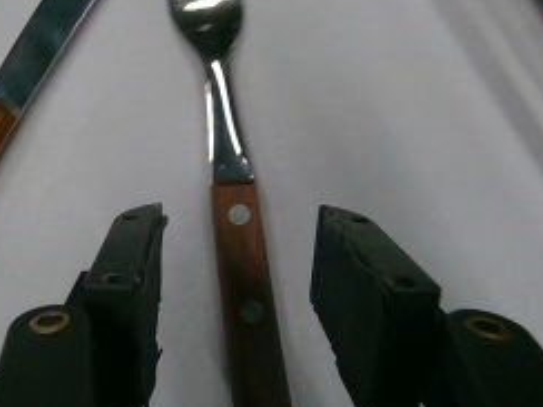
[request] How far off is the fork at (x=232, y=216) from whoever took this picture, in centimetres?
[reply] 13.8
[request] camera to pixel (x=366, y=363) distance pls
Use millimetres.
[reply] 76
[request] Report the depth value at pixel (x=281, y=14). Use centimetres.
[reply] 15.9
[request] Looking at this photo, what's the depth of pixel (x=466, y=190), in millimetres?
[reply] 159
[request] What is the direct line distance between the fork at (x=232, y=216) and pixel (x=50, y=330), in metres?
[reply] 0.079
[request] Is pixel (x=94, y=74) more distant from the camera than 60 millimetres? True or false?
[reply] True
